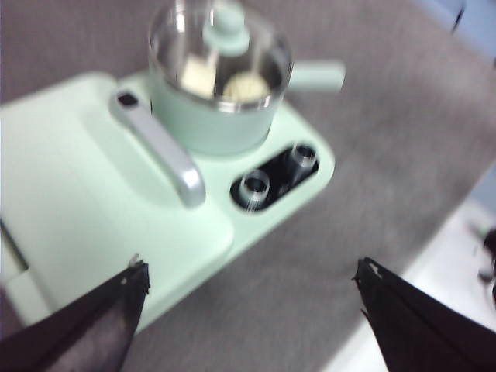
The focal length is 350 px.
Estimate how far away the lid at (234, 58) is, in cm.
36.4
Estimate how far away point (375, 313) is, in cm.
10.7
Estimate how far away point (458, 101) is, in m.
0.682
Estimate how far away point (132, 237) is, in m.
0.315
